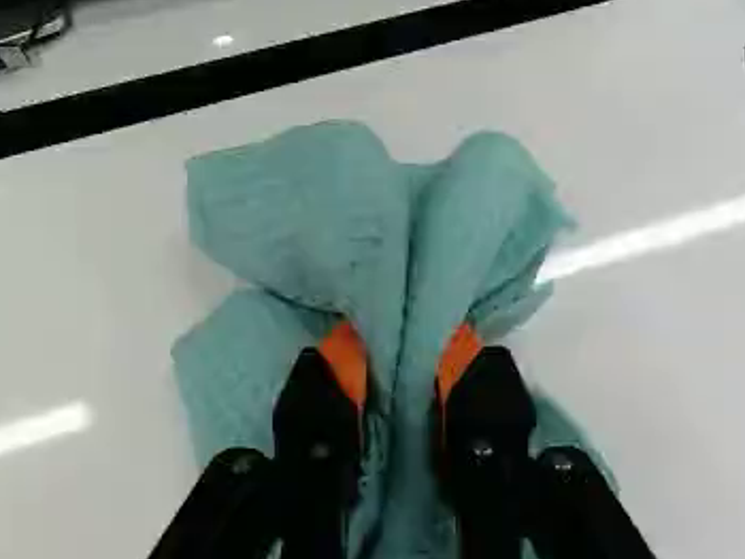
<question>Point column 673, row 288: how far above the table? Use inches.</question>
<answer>0 inches</answer>
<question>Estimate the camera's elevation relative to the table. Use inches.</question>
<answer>8 inches</answer>
